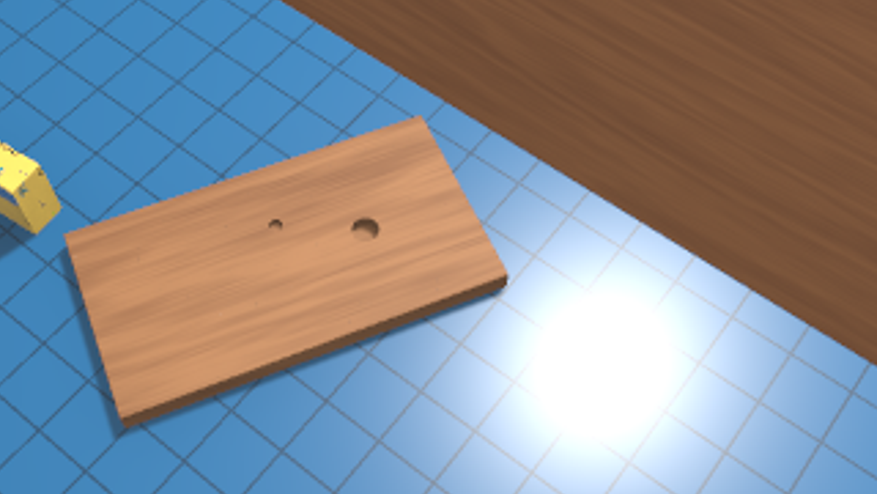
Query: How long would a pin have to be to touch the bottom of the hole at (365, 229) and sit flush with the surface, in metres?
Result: 0.008
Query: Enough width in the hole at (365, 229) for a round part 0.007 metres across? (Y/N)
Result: Y
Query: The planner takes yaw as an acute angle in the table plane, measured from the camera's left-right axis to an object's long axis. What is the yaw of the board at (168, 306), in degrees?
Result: 24
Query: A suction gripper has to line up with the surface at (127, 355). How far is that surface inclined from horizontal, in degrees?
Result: 0
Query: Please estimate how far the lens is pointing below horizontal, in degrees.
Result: 59
